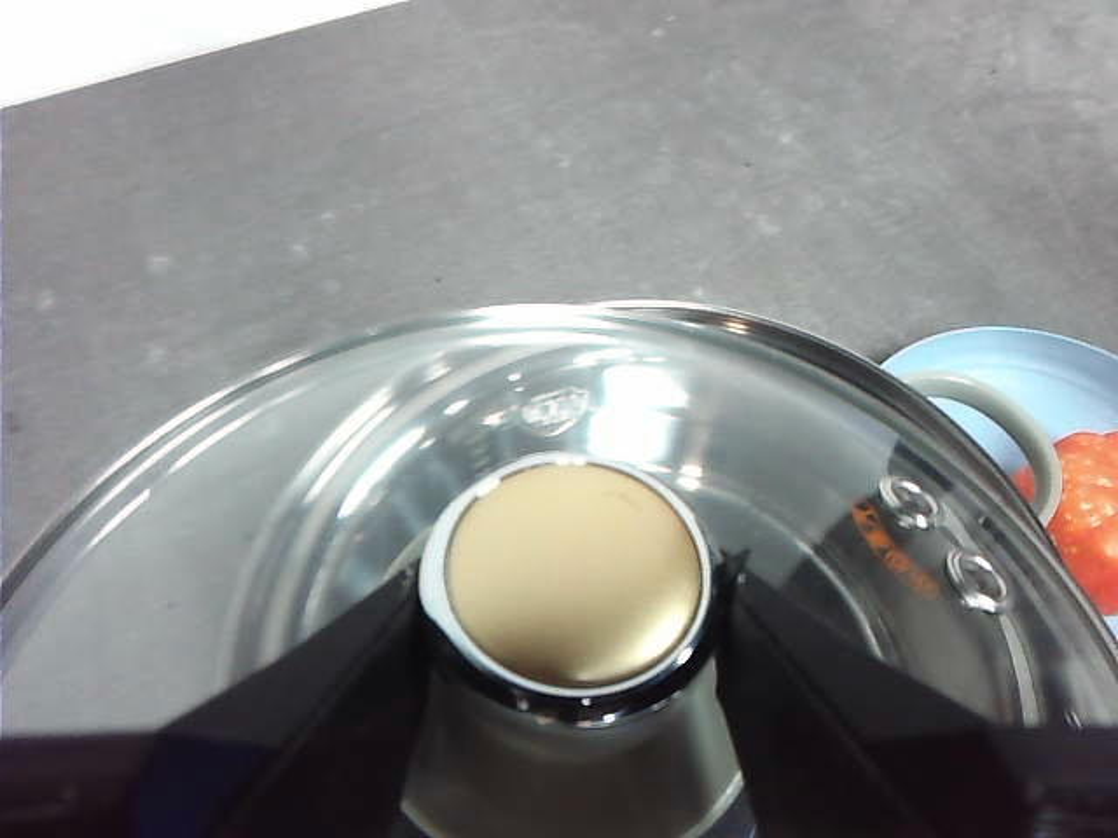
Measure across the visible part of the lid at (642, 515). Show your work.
True size ≈ 20.2 cm
Edge pixels: (64, 520), (1028, 513)
Size in pixels = sqrt((1028 - 64)^2 + (520 - 513)^2) = 964 px
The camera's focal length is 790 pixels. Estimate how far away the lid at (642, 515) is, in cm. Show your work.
Distance = focal length * true size / size in pixels = 790 * 20.2 / 964 = 16.6 cm
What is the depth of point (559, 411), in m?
0.180
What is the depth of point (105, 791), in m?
0.053
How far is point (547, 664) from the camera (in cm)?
10.1
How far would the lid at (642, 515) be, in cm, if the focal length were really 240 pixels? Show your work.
Distance = focal length * true size / size in pixels = 240 * 20.2 / 964 = 5.0 cm
